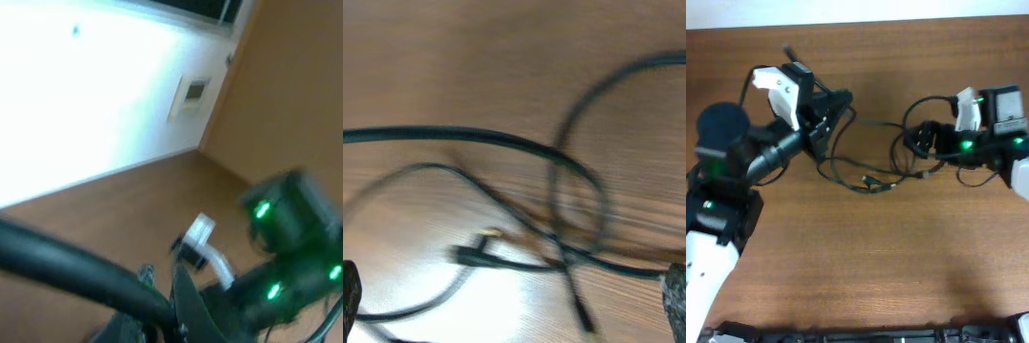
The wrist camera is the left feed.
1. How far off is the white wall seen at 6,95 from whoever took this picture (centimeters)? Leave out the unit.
47.1
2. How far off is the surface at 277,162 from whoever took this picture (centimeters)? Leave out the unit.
93.2
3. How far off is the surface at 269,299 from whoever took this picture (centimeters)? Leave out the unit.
28.7
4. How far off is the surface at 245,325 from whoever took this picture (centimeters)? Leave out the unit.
28.2
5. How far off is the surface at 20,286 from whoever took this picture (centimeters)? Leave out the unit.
46.2
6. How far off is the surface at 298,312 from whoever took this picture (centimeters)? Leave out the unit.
29.0
